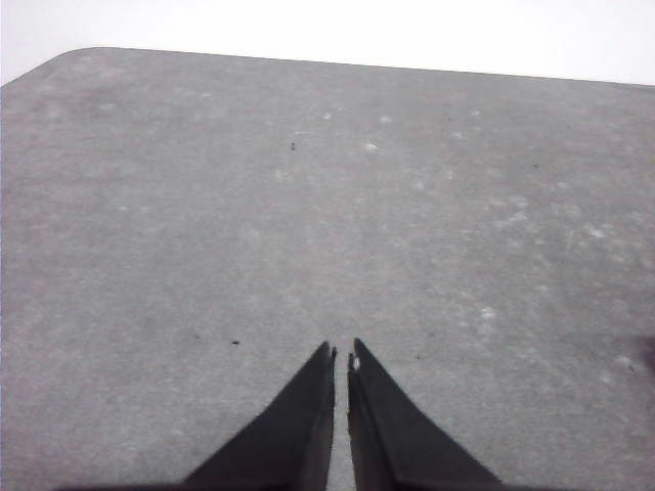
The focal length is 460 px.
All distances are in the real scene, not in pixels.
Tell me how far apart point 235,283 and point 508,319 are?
0.562 ft

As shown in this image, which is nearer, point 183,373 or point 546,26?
point 183,373

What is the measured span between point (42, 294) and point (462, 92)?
535 mm

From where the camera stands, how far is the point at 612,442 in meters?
0.225

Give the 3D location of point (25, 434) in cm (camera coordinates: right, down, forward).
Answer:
(-14.1, 8.5, 20.8)

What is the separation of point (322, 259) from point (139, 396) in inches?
5.59

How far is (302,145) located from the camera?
1.516ft

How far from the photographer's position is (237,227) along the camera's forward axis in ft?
1.133

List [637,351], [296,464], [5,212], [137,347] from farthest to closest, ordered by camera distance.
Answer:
[5,212]
[637,351]
[137,347]
[296,464]

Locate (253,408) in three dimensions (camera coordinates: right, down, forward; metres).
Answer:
(-0.042, 0.079, 0.226)

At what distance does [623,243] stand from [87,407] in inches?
14.69

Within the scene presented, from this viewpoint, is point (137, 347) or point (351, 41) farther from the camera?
point (351, 41)

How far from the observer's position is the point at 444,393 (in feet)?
0.789

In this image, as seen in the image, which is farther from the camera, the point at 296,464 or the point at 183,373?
the point at 183,373

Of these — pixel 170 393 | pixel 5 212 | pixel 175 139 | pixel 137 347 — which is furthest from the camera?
pixel 175 139

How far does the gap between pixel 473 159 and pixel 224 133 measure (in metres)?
0.251

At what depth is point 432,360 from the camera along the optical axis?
0.843 ft

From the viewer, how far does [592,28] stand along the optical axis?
2.147ft

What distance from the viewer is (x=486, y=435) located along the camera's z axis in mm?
223

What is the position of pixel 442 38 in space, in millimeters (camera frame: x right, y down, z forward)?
(146, -296, 669)

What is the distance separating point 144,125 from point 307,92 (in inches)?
8.01

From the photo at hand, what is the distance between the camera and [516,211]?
0.389 m

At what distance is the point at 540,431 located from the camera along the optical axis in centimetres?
22.7
